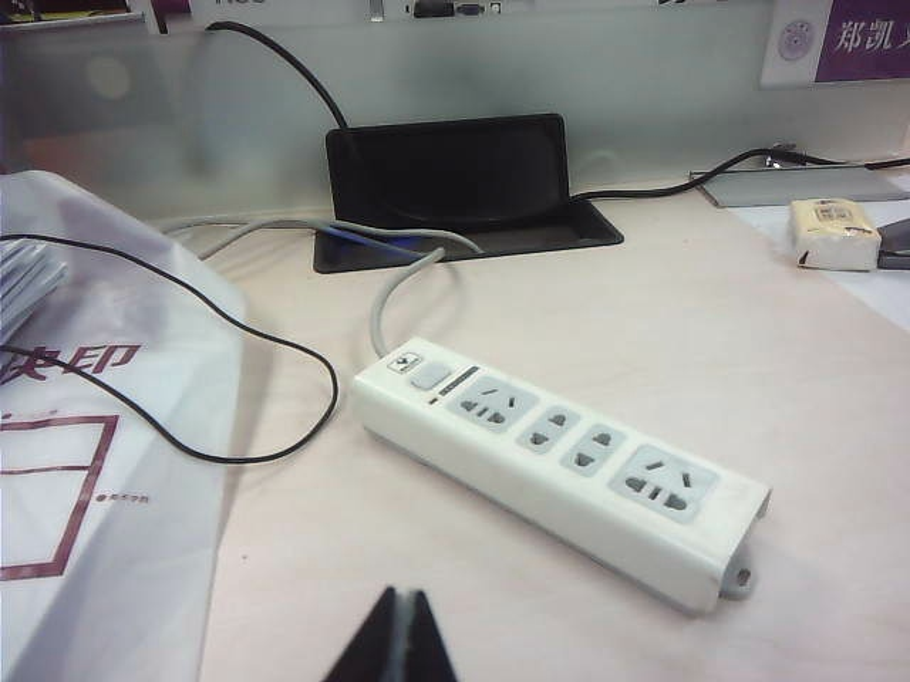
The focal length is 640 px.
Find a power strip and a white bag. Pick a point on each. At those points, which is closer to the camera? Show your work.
Power strip: pixel (661, 515), depth ≈ 24.7 cm
White bag: pixel (111, 515), depth ≈ 27.6 cm
Comparison: 24.7 < 27.6
Closer: power strip
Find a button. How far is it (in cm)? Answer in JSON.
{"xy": [434, 372], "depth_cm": 33.3}
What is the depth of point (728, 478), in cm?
26.2
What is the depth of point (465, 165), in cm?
60.6
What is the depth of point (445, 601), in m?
0.259
